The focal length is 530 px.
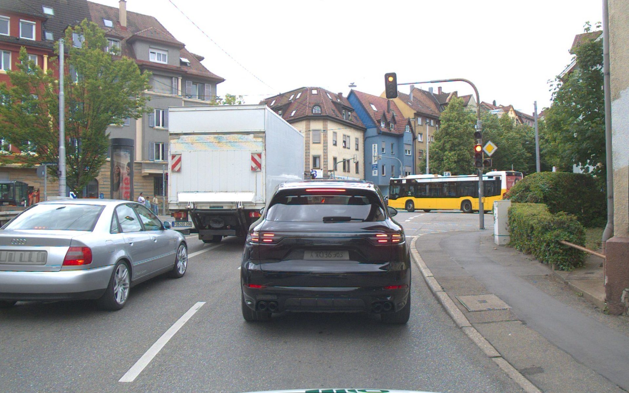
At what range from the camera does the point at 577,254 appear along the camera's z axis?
859 centimetres

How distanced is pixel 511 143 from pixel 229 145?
63733 mm

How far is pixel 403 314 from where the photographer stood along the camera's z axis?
5.89 metres

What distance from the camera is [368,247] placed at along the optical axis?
549 centimetres

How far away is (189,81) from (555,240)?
172ft

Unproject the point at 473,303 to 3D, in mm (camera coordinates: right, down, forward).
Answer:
(2024, 1383, 6946)

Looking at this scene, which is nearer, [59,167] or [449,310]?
[449,310]

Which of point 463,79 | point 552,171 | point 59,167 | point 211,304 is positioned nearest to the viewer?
point 211,304

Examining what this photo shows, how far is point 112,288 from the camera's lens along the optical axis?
6560 millimetres

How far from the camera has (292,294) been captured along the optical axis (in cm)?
552

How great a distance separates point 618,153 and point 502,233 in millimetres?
6883

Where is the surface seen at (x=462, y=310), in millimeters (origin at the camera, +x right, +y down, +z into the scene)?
(1817, 1432, 6746)

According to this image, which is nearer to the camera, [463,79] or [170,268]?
[170,268]

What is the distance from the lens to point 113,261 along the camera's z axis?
6.57 m

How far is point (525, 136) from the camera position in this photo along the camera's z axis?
7490 cm

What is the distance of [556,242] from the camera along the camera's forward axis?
8.67 metres

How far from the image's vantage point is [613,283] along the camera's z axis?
628 centimetres

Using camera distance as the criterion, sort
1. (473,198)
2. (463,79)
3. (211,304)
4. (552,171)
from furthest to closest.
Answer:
(473,198)
(463,79)
(552,171)
(211,304)

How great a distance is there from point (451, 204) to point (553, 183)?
27.1 meters

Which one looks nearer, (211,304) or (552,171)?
(211,304)

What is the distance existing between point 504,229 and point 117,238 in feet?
30.8

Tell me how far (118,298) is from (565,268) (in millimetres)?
6786

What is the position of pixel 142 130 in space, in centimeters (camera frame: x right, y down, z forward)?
(-1767, -598, 5289)
